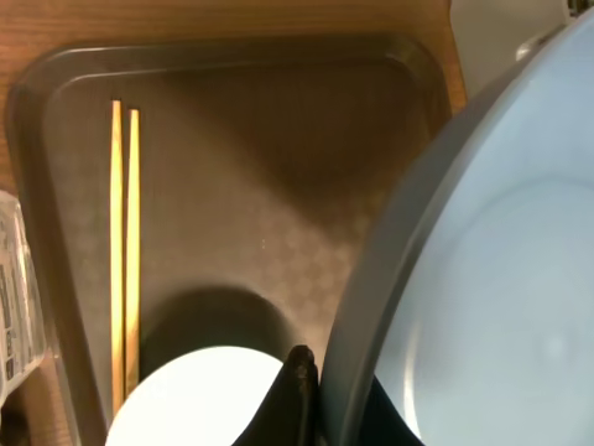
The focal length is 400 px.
Q1. farther from camera: the plate at [548, 273] or the spot at pixel [337, 96]?
A1. spot at pixel [337, 96]

Q2. Is it the case that the spot at pixel [347, 426] is closer to the camera than the spot at pixel [217, 192]?
A2. yep

Q3. I'm trying to figure out if the spot at pixel [210, 387] or the spot at pixel [255, 193] is closer to the camera. Which?
A3. spot at pixel [210, 387]

